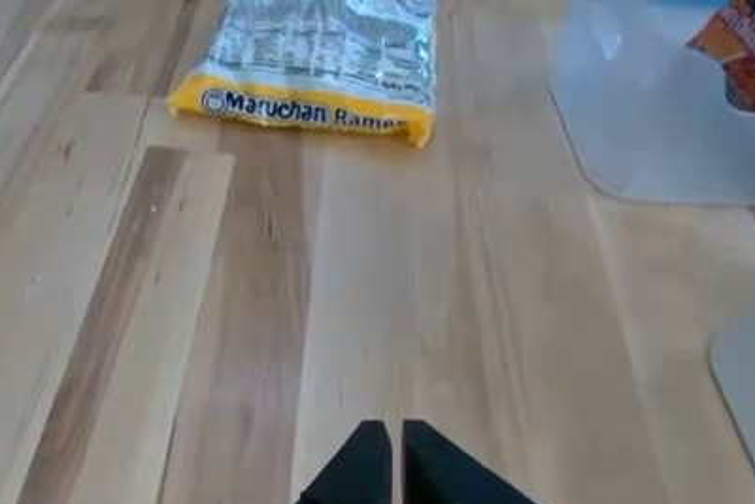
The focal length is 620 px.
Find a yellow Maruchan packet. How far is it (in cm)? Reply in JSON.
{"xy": [319, 65], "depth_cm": 30.9}
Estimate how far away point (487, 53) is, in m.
0.39
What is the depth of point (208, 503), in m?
0.20
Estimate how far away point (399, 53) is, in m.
0.32
